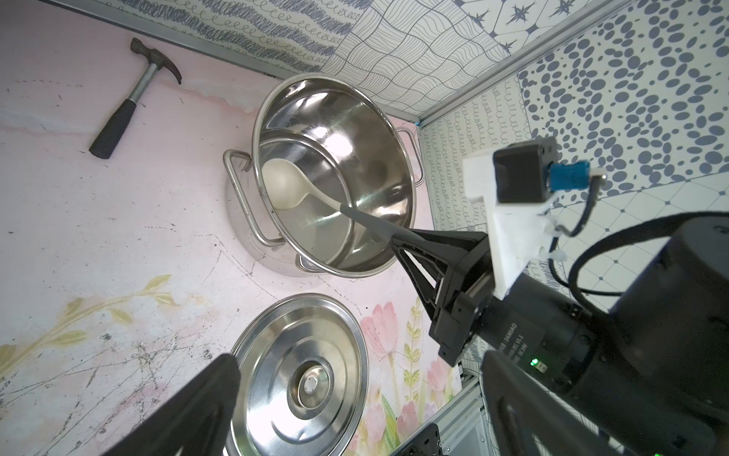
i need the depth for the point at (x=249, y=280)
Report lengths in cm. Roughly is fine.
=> approx. 40 centimeters
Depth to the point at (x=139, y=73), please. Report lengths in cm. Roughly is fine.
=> approx. 36 centimeters
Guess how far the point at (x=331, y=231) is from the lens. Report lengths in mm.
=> approx. 507 millimeters
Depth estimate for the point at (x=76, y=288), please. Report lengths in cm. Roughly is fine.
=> approx. 28 centimeters
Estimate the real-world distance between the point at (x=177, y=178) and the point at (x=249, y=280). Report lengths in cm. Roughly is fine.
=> approx. 17 centimeters
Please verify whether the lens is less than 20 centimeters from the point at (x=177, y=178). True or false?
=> false
